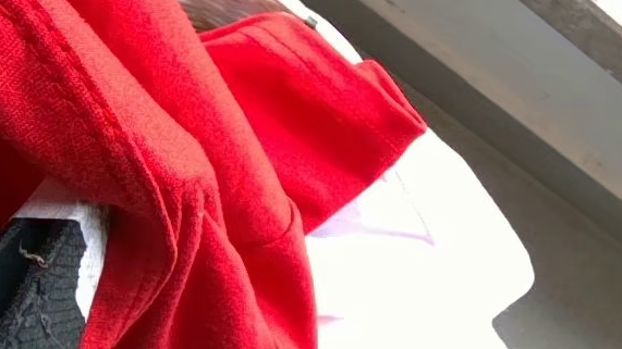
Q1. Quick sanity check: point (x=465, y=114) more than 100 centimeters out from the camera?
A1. No

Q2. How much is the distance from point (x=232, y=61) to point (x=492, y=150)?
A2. About 51.8 centimeters

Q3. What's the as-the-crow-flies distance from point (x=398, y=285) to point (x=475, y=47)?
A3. About 35.8 centimeters

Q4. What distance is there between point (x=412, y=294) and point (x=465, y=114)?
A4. About 43.6 centimeters

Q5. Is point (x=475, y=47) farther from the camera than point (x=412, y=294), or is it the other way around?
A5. Point (x=475, y=47)

